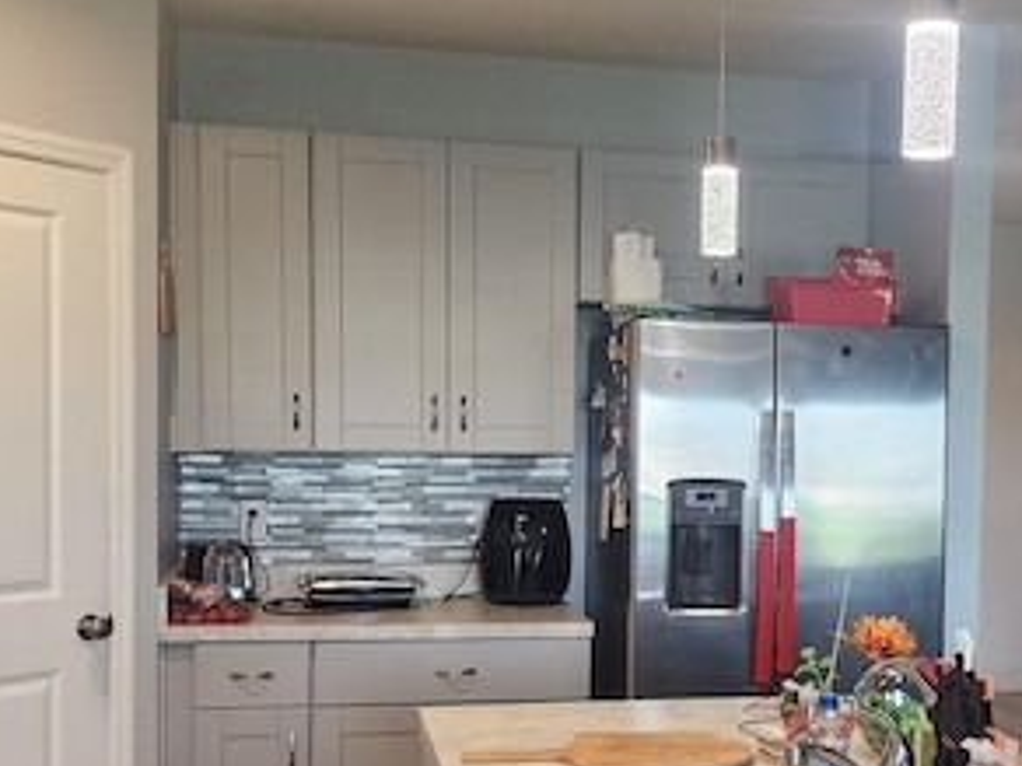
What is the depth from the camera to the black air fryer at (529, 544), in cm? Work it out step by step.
Opposite edges: (523, 496), (523, 606)
Actual span across the view ≈ 33.8 cm
Span in pixels = 606 - 496 = 110 px
Focal length ≈ 1390 px
Distance from the camera = focal length * actual span / span in pixels = 1390 * 33.8 / 110 = 427.1 cm
